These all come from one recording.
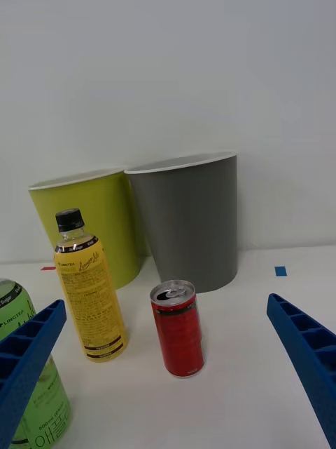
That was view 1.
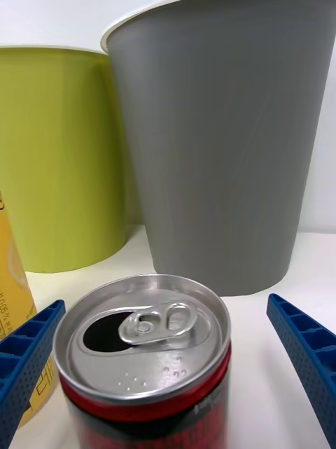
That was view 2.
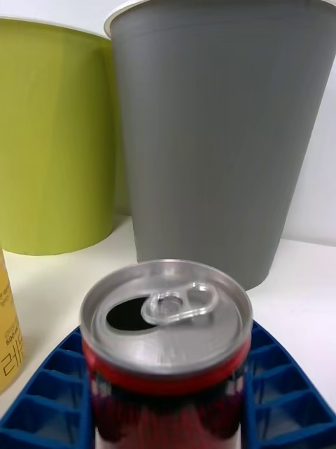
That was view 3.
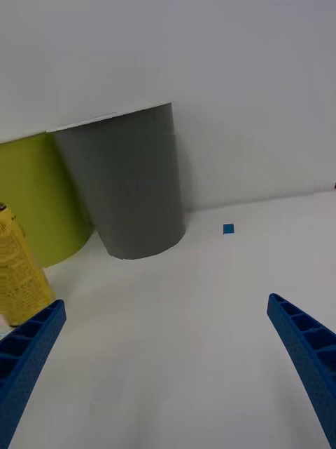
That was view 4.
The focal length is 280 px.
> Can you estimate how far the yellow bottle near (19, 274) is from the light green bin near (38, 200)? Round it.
Approximately 7 inches
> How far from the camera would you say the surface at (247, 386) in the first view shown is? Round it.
Approximately 12 inches
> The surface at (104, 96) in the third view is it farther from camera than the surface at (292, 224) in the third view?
No
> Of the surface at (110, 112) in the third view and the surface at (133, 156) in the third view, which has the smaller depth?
The surface at (133, 156) in the third view
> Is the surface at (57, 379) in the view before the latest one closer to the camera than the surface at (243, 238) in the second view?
Yes
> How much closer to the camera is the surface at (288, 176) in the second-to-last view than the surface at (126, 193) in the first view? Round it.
12 inches
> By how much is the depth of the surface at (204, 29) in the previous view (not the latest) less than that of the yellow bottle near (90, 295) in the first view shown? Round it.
7 inches
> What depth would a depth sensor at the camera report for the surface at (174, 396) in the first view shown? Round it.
Approximately 12 inches
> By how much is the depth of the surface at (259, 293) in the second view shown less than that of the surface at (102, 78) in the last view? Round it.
10 inches
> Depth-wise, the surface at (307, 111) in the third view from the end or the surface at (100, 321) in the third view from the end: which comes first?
The surface at (100, 321) in the third view from the end
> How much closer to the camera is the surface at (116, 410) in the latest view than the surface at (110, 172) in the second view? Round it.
3 inches
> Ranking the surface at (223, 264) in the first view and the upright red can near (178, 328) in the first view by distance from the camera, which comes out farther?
The surface at (223, 264) in the first view
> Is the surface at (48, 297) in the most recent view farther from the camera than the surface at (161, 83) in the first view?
No
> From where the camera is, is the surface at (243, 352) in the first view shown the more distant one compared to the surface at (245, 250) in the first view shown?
No
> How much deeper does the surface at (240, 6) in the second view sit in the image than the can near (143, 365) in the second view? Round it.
Approximately 3 inches
